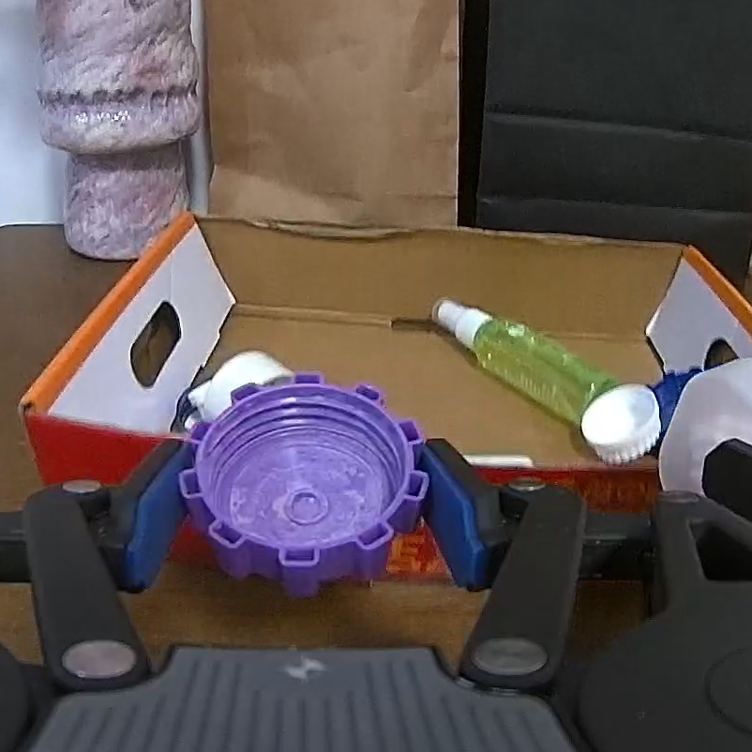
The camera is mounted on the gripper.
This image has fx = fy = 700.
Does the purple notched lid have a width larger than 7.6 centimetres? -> No
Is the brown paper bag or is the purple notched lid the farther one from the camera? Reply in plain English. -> Between the brown paper bag and the purple notched lid, the greater distance from the camera belongs to the brown paper bag.
